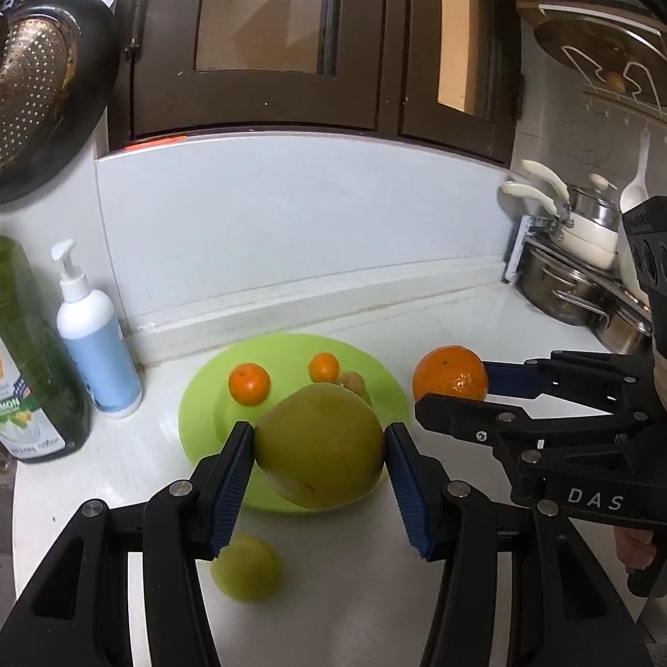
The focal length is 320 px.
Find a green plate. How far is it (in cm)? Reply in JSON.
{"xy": [207, 415], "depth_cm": 28.2}
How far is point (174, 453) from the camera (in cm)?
26.1
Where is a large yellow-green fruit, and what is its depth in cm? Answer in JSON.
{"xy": [318, 445], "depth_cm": 9.8}
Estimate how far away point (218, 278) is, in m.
0.352
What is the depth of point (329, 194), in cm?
35.1
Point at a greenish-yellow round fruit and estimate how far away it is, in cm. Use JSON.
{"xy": [247, 570], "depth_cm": 15.4}
